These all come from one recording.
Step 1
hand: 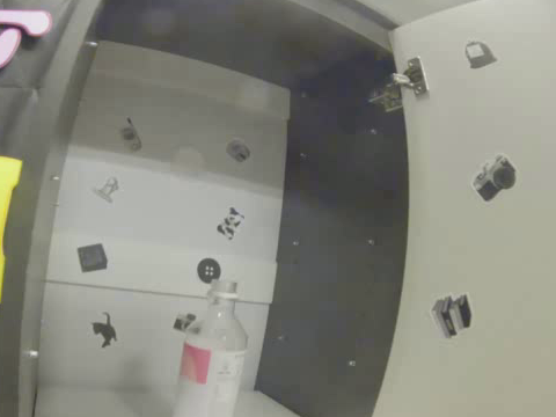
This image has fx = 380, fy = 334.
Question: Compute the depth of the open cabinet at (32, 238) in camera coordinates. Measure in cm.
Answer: About 17.9 centimetres

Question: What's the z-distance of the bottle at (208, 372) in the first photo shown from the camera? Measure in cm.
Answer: About 30.5 centimetres

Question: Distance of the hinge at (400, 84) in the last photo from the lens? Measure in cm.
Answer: About 44.2 centimetres

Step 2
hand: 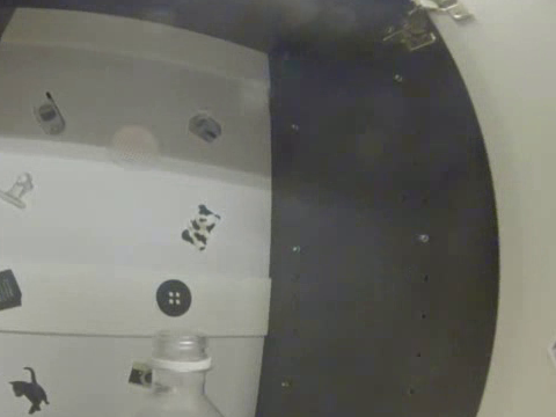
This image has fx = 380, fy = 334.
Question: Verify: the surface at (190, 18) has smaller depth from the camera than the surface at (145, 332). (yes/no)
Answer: No

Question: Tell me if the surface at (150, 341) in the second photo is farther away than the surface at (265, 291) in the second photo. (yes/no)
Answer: No

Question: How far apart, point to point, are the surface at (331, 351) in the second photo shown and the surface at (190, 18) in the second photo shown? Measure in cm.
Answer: About 49.0 centimetres

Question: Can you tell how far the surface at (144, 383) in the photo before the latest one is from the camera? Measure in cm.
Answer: About 48.5 centimetres

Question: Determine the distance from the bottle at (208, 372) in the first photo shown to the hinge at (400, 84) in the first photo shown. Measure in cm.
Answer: About 44.2 centimetres

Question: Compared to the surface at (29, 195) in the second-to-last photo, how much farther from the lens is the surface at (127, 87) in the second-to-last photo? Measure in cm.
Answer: About 36.2 centimetres

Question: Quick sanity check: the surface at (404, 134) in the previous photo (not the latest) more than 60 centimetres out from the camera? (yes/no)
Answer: No

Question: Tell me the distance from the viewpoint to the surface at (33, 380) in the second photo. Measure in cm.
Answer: About 26.6 centimetres

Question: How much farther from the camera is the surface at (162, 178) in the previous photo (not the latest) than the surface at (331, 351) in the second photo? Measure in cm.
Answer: 21.3 centimetres

